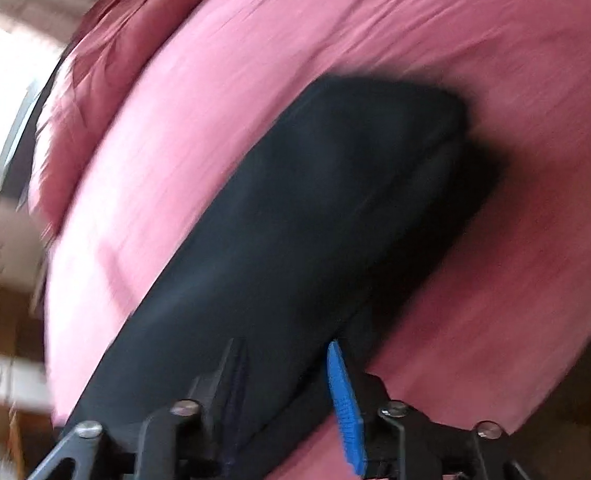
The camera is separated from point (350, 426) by 7 centimetres.
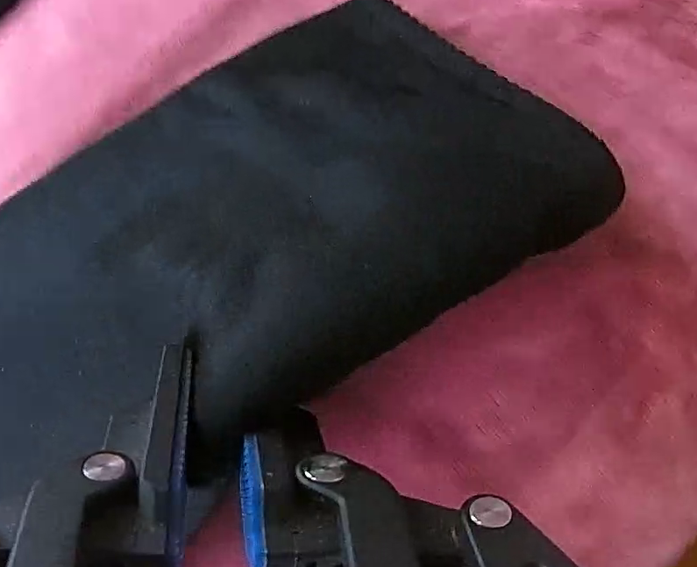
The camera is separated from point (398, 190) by 13 centimetres.
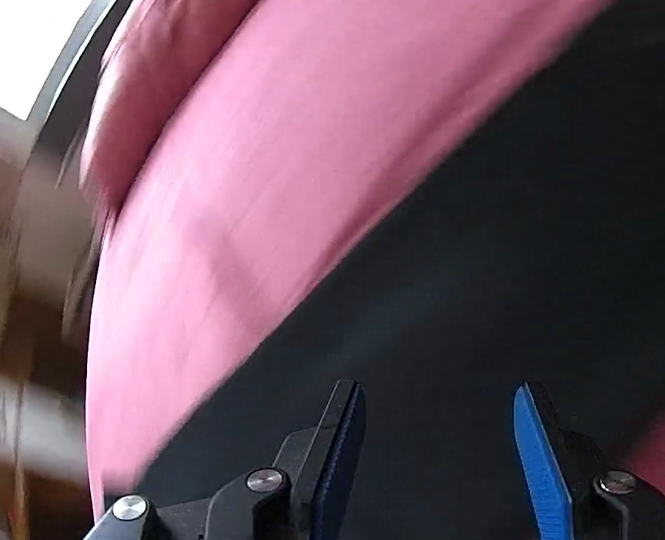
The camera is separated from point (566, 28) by 23 centimetres.
